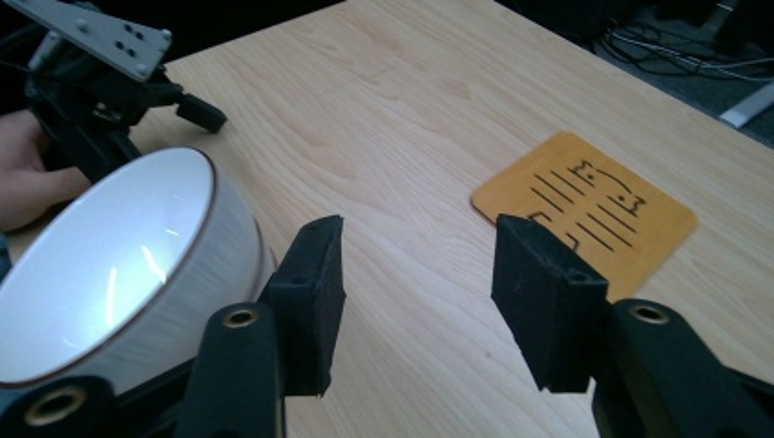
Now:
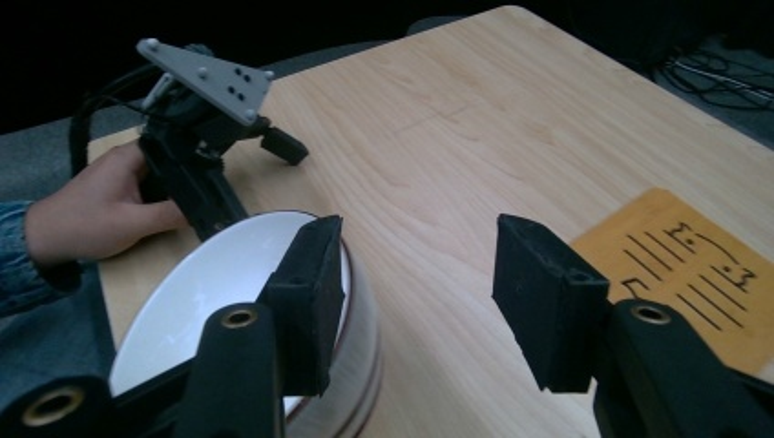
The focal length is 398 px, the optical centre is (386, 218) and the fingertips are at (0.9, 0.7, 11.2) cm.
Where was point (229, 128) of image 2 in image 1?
[128, 88]
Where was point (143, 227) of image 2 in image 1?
[47, 195]
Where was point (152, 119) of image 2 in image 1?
[38, 79]
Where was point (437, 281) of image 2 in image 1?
[354, 230]
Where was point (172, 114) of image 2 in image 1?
[60, 72]
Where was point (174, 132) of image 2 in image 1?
[66, 93]
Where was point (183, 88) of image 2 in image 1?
[73, 47]
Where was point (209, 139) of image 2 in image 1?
[107, 101]
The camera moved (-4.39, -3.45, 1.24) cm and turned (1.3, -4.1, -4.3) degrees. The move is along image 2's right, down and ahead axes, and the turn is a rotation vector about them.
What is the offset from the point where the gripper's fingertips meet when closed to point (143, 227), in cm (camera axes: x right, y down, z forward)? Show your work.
In image 1: (47, 195)
Lens distortion: small
With the camera's turn undone = (47, 195) rotated by (-1.3, 4.1, 4.3) degrees = (96, 182)
Shift in x = 96 − 143 = -47 px
Pixels from centre = 96 − 386 = -290 px
Depth = (focal length × move right − pixels from centre × move ahead) ÷ shift = (398 × (-4.39) − (-290) × 1.24) ÷ (-47) = (-1747.22 − (-359.6)) ÷ (-47) = -1387.62 ÷ (-47) = 29.5 cm
Right of the camera = (x − centre x) × depth ÷ focal length = (143 − 386) × 29.5 ÷ 398 = -18.0 cm
Down from the camera = (y − centre y) × depth ÷ focal length = (227 − 218) × 29.5 ÷ 398 = 0.7 cm
Offset = (right, down, depth) − fingertips = (-18.0, 0.7, 29.5) − (0.9, 0.7, 11.2) = (-18.9, 0.0, 18.3) cm
Would the fingertips close on that exact spot? no
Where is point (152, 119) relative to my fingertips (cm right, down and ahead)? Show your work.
In image 1: (38, 79)
Lens distortion: small
With the camera's turn undone = (38, 79) rotated by (-1.3, 4.1, 4.3) degrees = (98, 73)
Shift in x = 98 − 152 = -54 px
Pixels from centre = 98 − 386 = -288 px
Depth = (focal length × move right − pixels from centre × move ahead) ÷ shift = (398 × (-4.39) − (-288) × 1.24) ÷ (-54) = (-1747.22 − (-357.12)) ÷ (-54) = -1390.1 ÷ (-54) = 25.7 cm
Right of the camera = (x − centre x) × depth ÷ focal length = (152 − 386) × 25.7 ÷ 398 = -15.1 cm
Down from the camera = (y − centre y) × depth ÷ focal length = (119 − 218) × 25.7 ÷ 398 = -6.4 cm
Offset = (right, down, depth) − fingertips = (-15.1, -6.4, 25.7) − (0.9, 0.7, 11.2) = (-16.0, -7.1, 14.5) cm
Would the fingertips close on that exact spot? no
